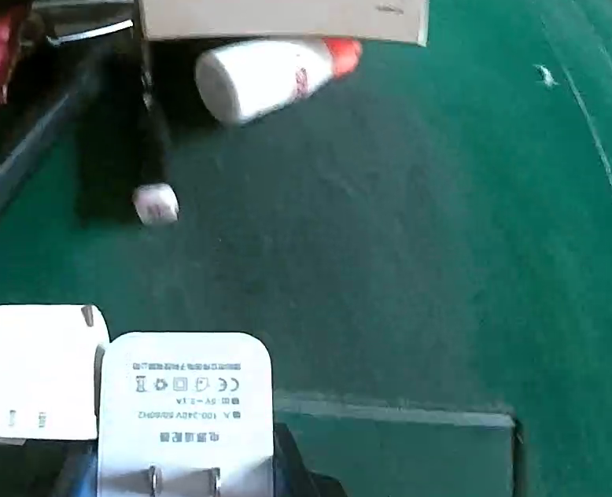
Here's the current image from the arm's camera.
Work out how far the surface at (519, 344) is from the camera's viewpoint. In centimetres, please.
It's about 14.7 cm away.

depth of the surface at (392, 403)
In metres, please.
Maybe 0.134 m.

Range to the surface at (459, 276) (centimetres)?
15.6 cm.

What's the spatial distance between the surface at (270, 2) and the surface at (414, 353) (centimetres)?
They're about 12.4 cm apart.

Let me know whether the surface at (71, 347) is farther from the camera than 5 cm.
yes

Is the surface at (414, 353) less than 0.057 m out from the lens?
no

